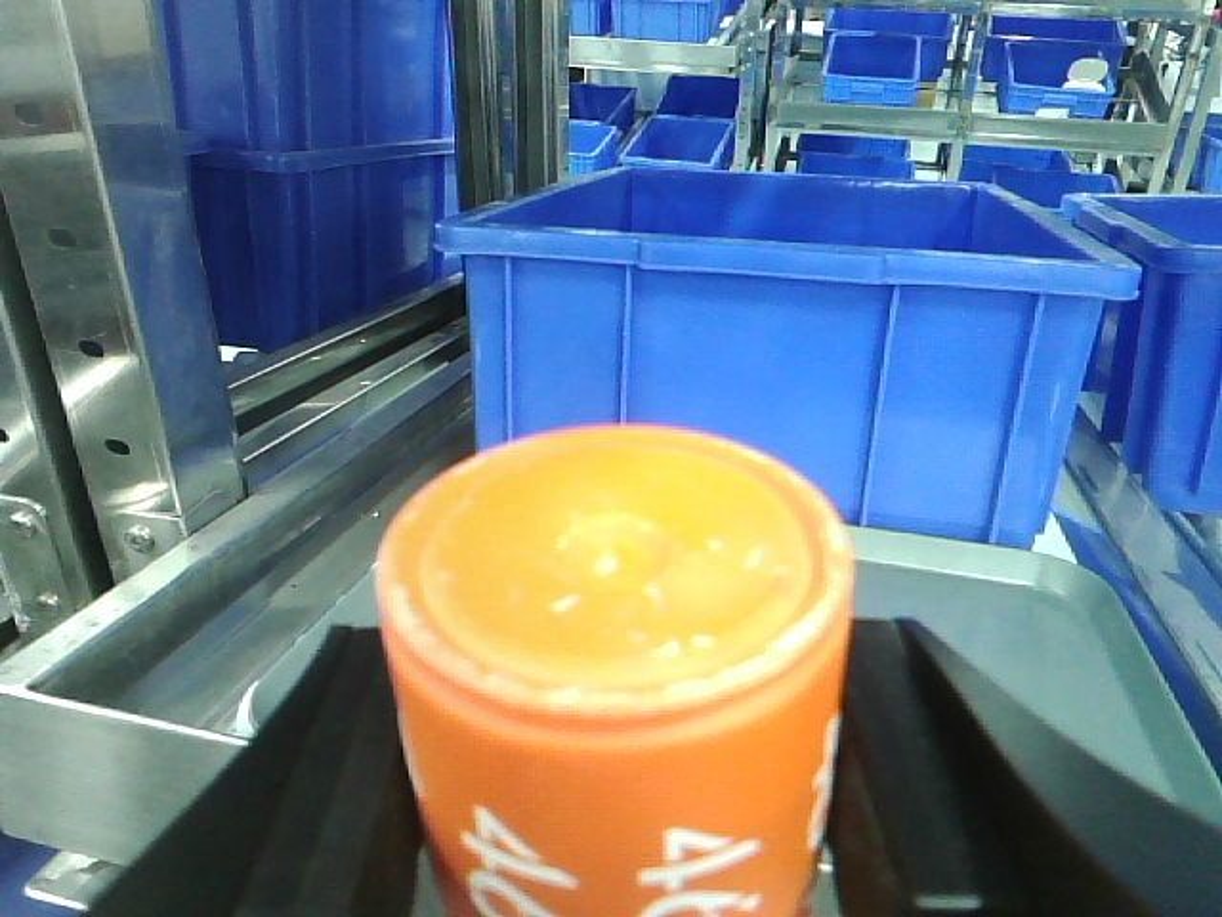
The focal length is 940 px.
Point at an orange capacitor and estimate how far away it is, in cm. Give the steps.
Location: (615, 633)
Edges: (390, 671), (844, 671)
Size in pixels = 844 - 390 = 454 px
Actual size ≈ 4.1 cm
Depth = focal length * actual size / size in pixels = 940 * 4.1 / 454 = 8.5 cm
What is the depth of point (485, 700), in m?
0.078
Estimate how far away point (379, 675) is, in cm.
10.4
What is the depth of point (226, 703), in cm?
44.7
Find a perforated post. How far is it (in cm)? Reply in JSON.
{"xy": [96, 287], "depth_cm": 41.0}
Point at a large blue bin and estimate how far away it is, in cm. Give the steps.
Location: (783, 325)
Edges: (466, 289), (1082, 379)
Size in pixels = sqrt((1082 - 466)^2 + (379 - 289)^2) = 623 px
Actual size ≈ 32.5 cm
Depth = focal length * actual size / size in pixels = 940 * 32.5 / 623 = 49.0 cm
